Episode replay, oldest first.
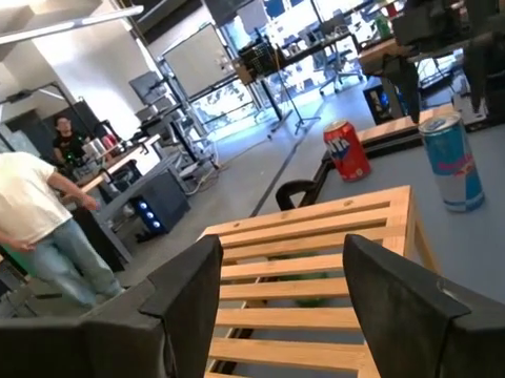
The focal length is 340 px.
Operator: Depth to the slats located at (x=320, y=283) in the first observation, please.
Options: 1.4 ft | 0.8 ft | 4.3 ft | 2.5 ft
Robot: 0.8 ft
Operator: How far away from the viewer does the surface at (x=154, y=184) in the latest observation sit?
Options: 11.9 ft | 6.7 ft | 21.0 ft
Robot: 11.9 ft
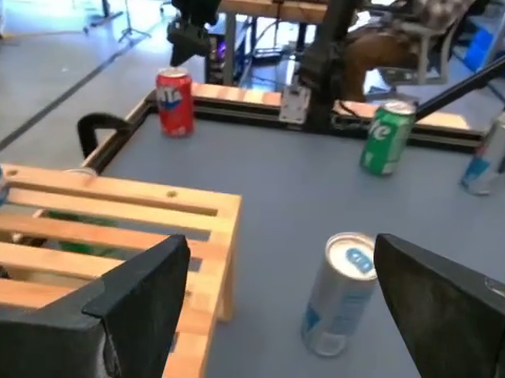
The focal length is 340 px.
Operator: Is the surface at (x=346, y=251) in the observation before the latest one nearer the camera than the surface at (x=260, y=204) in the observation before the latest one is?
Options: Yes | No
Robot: Yes
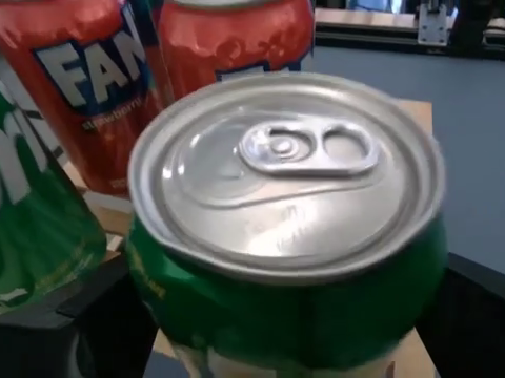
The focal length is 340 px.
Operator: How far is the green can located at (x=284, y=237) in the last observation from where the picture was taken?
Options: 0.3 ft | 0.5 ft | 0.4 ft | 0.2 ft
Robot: 0.2 ft
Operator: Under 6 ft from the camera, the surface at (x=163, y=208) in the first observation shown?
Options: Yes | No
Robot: No
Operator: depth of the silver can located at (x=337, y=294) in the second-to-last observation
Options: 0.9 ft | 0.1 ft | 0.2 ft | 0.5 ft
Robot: 0.9 ft
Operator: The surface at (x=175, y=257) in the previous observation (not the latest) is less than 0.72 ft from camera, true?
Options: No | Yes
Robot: Yes
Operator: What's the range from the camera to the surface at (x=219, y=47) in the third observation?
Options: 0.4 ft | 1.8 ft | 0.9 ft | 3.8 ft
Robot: 0.4 ft
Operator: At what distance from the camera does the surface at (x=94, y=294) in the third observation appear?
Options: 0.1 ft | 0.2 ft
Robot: 0.2 ft
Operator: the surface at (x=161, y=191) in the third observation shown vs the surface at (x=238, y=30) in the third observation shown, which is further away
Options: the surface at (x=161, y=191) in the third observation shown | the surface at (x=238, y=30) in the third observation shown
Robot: the surface at (x=238, y=30) in the third observation shown
